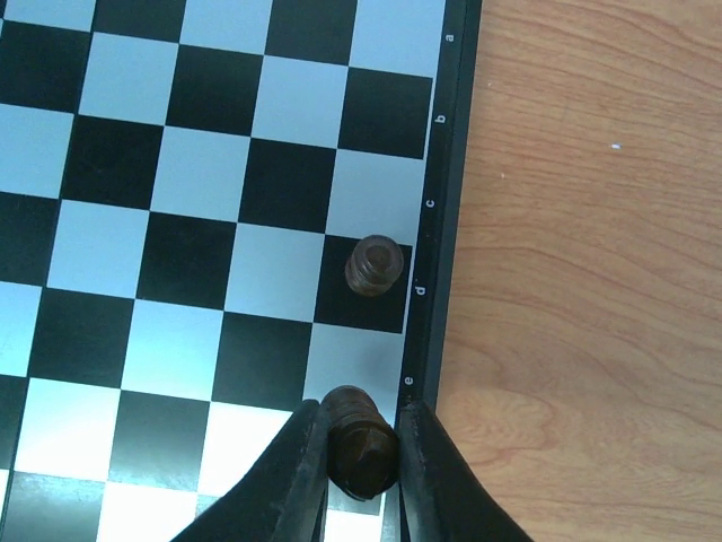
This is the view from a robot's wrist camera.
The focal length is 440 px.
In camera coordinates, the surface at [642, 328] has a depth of 17.6 cm.
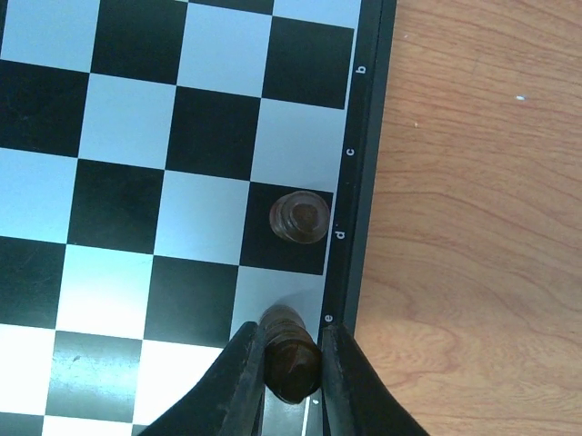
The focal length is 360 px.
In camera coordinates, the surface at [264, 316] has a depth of 12.8 cm.
